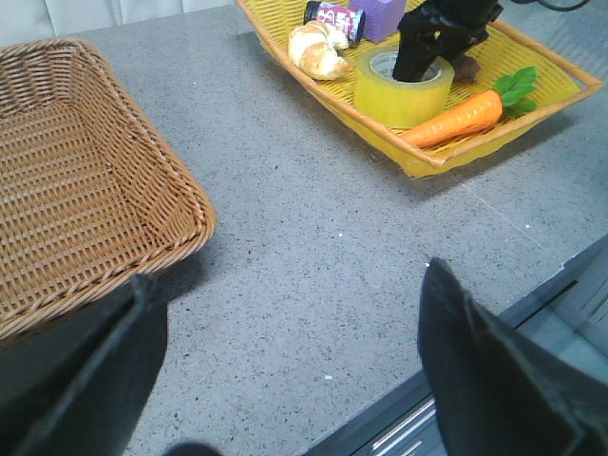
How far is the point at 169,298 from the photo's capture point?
0.36 m

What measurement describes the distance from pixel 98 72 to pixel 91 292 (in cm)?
26.4

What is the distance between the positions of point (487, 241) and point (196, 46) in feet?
1.55

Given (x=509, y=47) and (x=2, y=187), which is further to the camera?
(x=509, y=47)

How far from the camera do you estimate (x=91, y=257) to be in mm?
370

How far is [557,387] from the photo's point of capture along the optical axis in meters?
0.07

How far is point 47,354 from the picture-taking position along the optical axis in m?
0.07

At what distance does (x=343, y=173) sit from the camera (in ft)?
1.59

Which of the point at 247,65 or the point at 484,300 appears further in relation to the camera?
the point at 247,65

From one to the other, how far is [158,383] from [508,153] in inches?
16.89

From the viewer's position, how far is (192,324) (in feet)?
1.15

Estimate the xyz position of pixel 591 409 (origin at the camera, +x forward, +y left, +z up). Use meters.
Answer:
(0.064, -0.039, -0.028)

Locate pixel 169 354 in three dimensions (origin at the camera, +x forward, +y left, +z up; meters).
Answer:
(0.332, 0.096, -0.105)

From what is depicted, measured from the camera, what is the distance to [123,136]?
1.397 ft

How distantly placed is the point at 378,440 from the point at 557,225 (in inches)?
10.39

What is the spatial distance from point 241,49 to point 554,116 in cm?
42.1

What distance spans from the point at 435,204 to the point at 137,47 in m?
0.46

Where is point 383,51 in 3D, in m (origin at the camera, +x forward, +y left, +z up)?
(0.564, -0.095, 0.187)

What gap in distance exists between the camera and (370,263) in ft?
1.32

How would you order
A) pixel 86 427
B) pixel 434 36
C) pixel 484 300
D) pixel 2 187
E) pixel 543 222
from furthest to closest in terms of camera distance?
1. pixel 434 36
2. pixel 543 222
3. pixel 2 187
4. pixel 484 300
5. pixel 86 427

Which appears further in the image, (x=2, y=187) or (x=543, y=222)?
(x=543, y=222)

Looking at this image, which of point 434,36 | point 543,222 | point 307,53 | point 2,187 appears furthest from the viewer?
point 307,53

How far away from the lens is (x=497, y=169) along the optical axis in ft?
1.66
